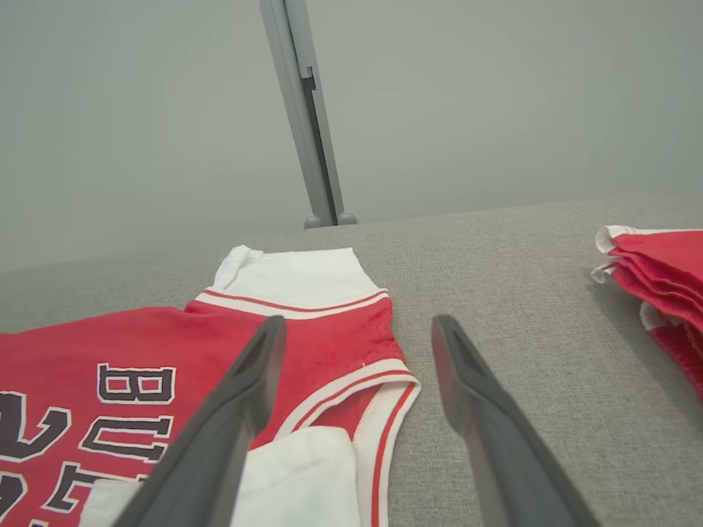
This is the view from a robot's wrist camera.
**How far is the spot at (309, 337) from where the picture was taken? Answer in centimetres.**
~23.7cm.

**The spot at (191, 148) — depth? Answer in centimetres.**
~70.9cm.

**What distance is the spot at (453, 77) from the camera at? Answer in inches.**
~24.0in.

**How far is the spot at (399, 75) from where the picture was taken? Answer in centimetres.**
~61.4cm.

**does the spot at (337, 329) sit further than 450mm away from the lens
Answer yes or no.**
No.

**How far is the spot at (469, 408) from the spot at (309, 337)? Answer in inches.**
~6.7in.

